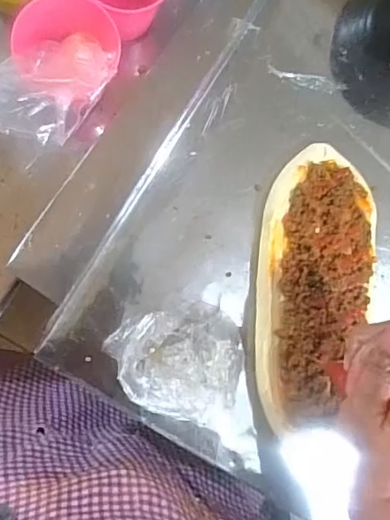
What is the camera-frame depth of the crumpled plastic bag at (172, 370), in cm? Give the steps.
Opposite edges: (103, 348), (242, 348)
True size parallel to the image plane ≈ 10.1 cm
Apparent size = 242 − 103 = 139 px
Focal length ≈ 530 px
Depth = focal length × true size ÷ apparent size = 530 × 10.1 ÷ 139 = 38.5 cm
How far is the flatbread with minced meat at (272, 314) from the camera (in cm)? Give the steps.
Opposite edges: (313, 143), (280, 434)
True size parallel to the image plane ≈ 22.0 cm
Apparent size = √((313 − 280)² + (434 − 143)²) = 293 px
Depth = focal length × true size ÷ apparent size = 530 × 22.0 ÷ 293 = 39.8 cm
